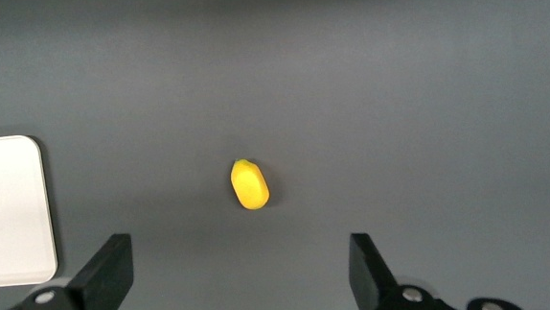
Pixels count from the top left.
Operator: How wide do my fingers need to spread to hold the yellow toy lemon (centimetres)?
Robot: Roughly 4.7 centimeters.
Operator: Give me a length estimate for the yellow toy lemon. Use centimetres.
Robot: Roughly 7.7 centimeters.
